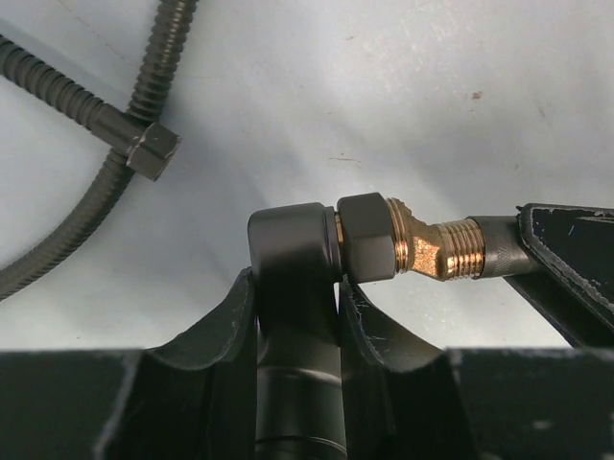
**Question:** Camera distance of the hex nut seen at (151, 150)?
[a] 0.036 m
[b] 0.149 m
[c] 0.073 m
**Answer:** [b]

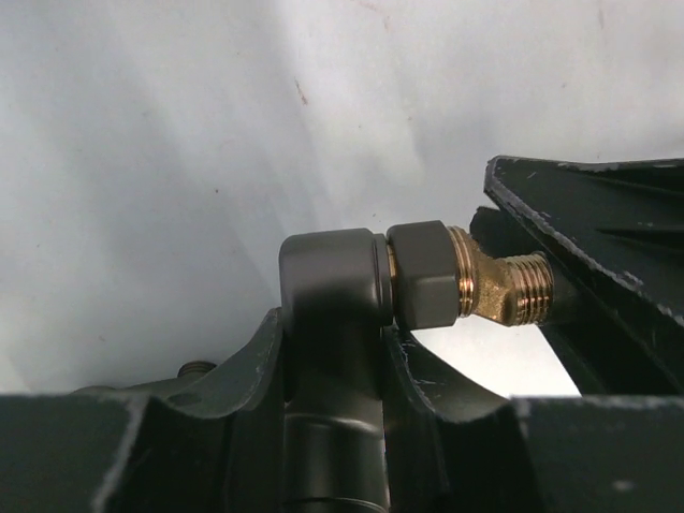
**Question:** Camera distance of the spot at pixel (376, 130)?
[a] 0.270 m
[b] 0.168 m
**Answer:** [b]

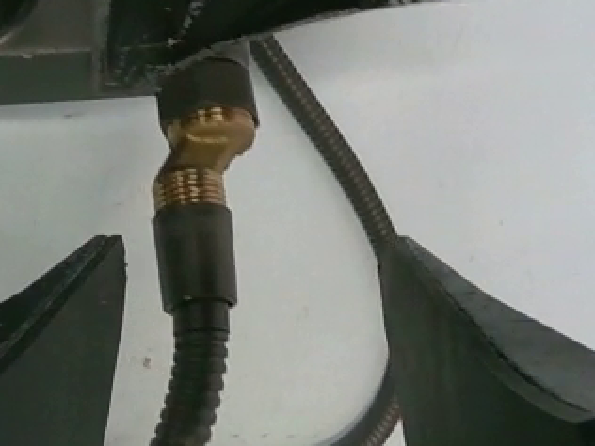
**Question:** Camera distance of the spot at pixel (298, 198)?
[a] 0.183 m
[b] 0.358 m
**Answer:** [b]

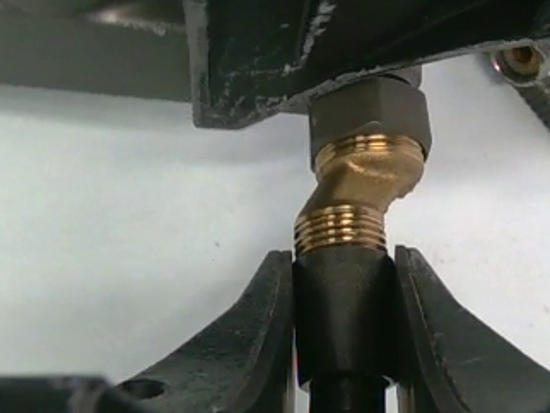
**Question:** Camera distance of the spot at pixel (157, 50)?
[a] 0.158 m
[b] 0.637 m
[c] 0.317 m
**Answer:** [a]

